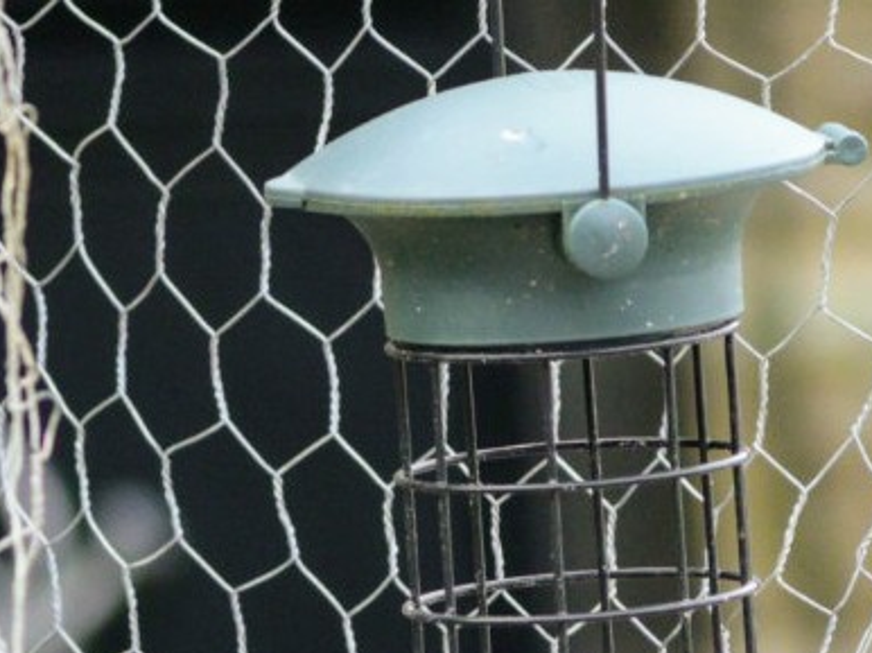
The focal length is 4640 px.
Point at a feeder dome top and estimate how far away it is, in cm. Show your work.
Pixel: (547, 150)
Opposite edges: (267, 186), (823, 132)
Apparent size = √((823 − 267)² + (186 − 132)²) = 559 px
Real size ≈ 14.3 cm
Depth = focal length × real size / apparent size = 4640 × 14.3 / 559 = 118.7 cm
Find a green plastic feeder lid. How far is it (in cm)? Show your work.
Pixel: (543, 213)
Opposite edges: (276, 204), (864, 150)
Apparent size = √((864 − 276)² + (204 − 150)²) = 590 px
Real size ≈ 15.2 cm
Depth = focal length × real size / apparent size = 4640 × 15.2 / 590 = 119.5 cm
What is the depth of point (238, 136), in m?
1.40
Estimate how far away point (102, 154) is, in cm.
141.0
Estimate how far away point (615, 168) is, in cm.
118.1
